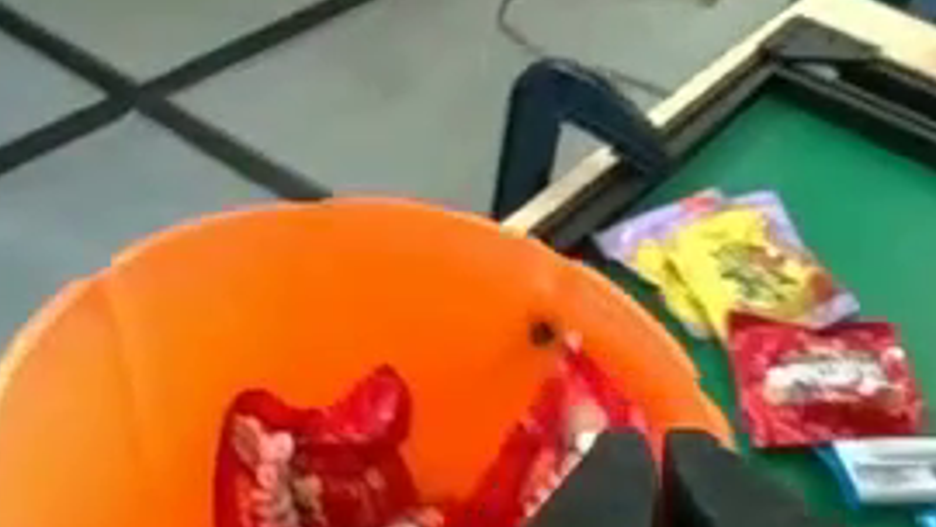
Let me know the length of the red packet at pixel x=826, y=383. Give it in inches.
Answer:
3.1 inches
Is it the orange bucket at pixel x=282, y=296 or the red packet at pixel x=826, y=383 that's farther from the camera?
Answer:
The red packet
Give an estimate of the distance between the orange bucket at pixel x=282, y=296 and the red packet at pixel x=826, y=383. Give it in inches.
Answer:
9.7 inches
